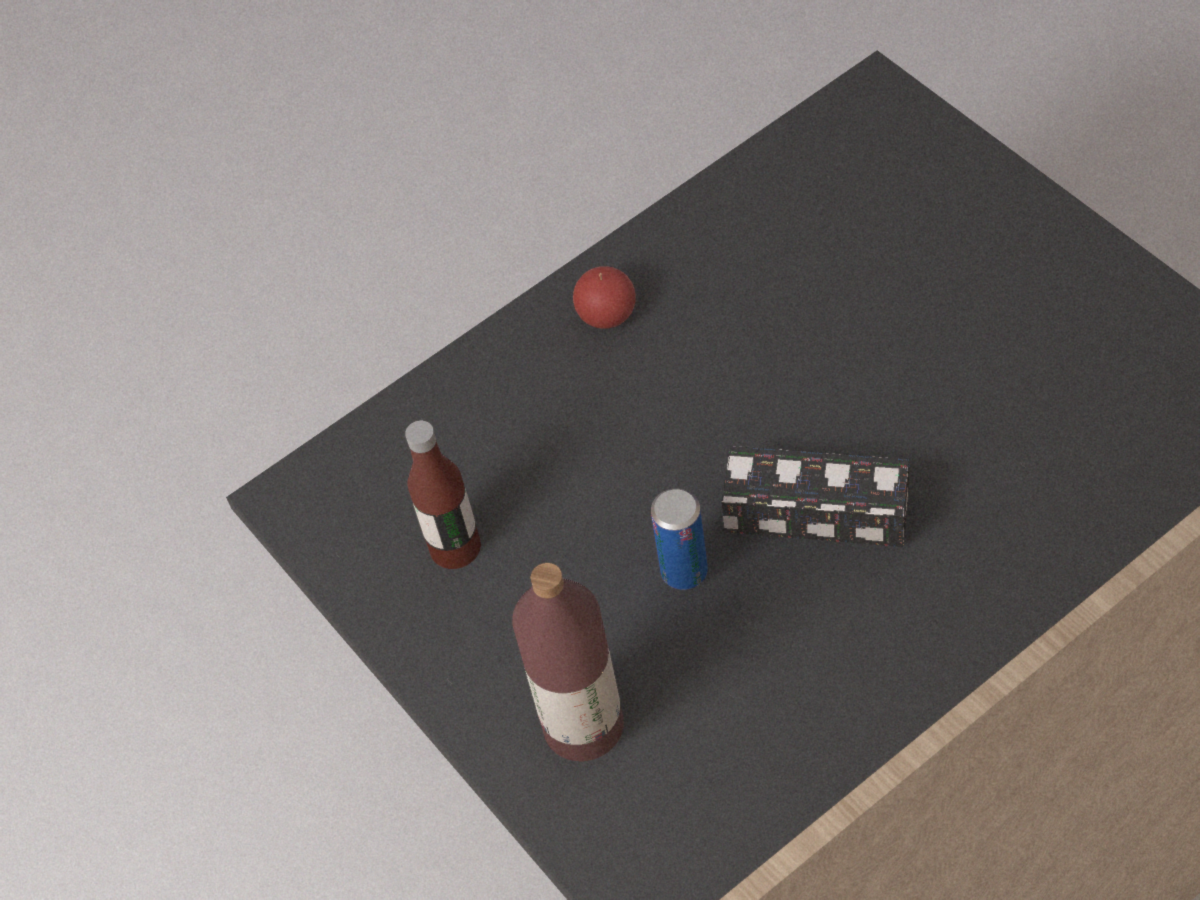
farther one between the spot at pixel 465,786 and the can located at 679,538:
the spot at pixel 465,786
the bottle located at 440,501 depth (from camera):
7.4 feet
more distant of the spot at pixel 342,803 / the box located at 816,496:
the spot at pixel 342,803
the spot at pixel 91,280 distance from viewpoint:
11.7 feet
